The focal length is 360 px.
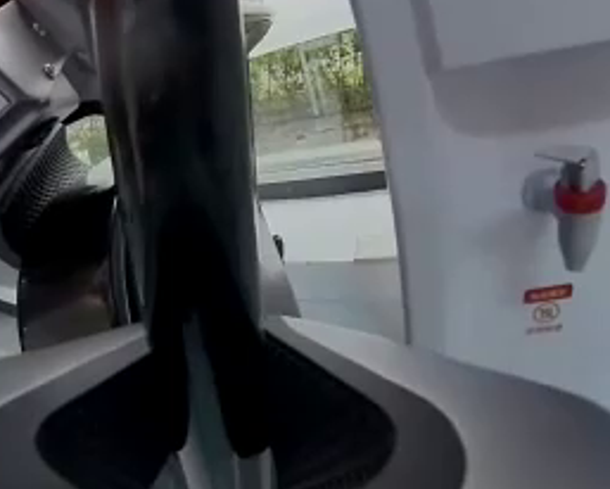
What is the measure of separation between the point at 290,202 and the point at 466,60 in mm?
721

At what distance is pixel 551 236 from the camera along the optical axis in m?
0.200

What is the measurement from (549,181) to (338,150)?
2.496 ft

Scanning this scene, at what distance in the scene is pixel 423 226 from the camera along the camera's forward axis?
20.1cm

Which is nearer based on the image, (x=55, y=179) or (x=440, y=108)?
(x=55, y=179)

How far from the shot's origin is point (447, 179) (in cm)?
18.6

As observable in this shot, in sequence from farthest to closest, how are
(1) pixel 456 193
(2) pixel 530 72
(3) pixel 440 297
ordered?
1. (3) pixel 440 297
2. (1) pixel 456 193
3. (2) pixel 530 72

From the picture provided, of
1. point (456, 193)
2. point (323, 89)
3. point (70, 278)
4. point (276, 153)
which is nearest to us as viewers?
point (70, 278)

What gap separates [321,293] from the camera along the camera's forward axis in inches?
25.34

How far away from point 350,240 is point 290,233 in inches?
5.17

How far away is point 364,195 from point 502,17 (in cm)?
66.2

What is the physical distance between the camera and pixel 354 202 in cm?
77.2

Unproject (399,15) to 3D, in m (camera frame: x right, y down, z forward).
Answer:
(0.047, -0.098, 0.139)

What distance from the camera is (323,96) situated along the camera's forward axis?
0.841 metres

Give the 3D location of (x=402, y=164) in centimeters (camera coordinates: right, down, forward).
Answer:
(5.0, -3.8, 18.1)

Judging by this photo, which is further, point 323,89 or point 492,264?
point 323,89

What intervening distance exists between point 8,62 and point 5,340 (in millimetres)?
1580

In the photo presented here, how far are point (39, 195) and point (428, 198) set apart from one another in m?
0.185

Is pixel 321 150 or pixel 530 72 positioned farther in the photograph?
pixel 321 150

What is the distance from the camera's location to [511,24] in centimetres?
13.1

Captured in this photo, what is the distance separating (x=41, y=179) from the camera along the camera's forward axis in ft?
0.387

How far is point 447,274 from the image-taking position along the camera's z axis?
21.7 centimetres

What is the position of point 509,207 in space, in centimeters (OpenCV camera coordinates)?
(11.3, -1.6, 19.4)
